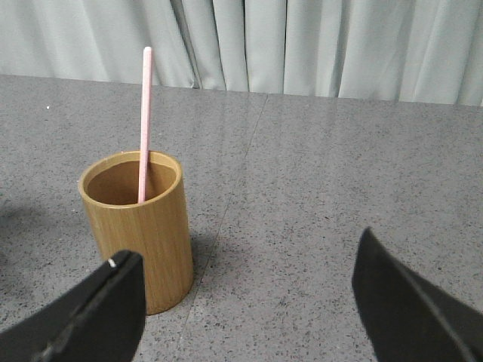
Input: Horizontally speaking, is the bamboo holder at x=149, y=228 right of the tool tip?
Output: no
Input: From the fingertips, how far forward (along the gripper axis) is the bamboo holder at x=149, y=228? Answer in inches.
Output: 6.2
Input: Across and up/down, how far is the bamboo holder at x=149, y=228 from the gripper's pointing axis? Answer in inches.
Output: left by 2.9 / down by 2.8
